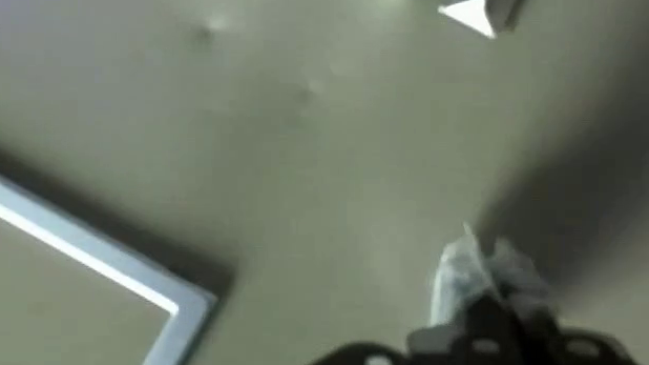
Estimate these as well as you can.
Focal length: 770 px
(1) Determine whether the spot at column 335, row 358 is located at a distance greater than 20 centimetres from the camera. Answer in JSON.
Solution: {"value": false}
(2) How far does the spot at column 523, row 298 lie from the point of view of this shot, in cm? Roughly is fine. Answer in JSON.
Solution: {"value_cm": 15}
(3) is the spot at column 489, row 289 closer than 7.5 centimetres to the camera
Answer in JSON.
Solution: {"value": false}
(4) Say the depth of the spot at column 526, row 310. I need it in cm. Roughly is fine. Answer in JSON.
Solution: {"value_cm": 14}
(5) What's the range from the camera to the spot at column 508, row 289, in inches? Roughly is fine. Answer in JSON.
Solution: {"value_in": 6}
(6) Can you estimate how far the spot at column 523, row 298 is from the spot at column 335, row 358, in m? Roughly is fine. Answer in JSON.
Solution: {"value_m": 0.05}
